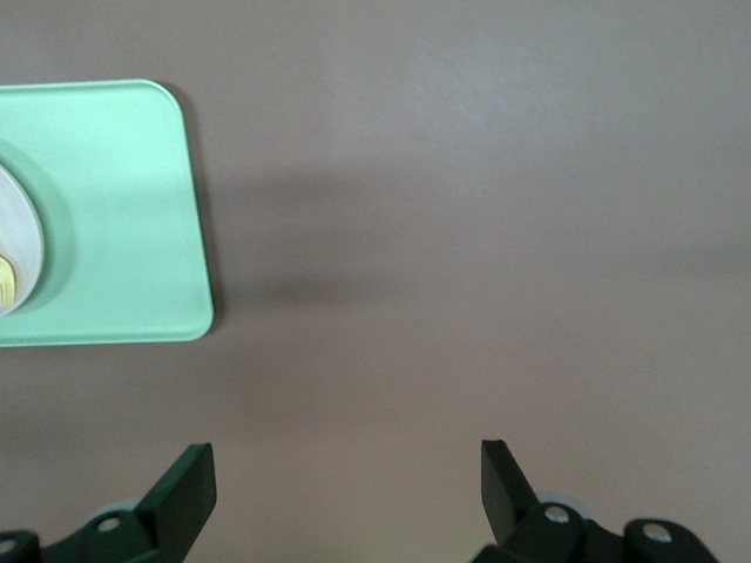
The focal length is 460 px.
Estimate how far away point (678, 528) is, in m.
0.095
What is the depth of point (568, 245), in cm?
46.7
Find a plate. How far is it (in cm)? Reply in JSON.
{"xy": [21, 246], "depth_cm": 47.5}
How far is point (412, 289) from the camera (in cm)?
48.5
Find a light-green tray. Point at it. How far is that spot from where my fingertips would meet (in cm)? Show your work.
Where the fingertips would meet: pixel (348, 448), depth ~ 16.4 cm
Light-green tray: pixel (95, 151), depth ~ 44.7 cm
Forward = object depth - fingertip depth = 44.7 - 16.4 = 28.3 cm
Right of the fingertips ~ -27.0 cm
Down from the fingertips ~ -19.0 cm
Distance = sqrt(forward**2 + right**2 + down**2) = sqrt(28.3**2 + (-27.0)**2 + (-19.0)**2) = 43.5 cm
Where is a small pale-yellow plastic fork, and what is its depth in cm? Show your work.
Position in the image: (6, 270)
Edges: (8, 262), (8, 306)
Size in the image = 306 - 262 = 44 px
Physical size ~ 4.9 cm
Distance from the camera = focal length * physical size / size in the image = 460 * 4.9 / 44 = 51.2 cm
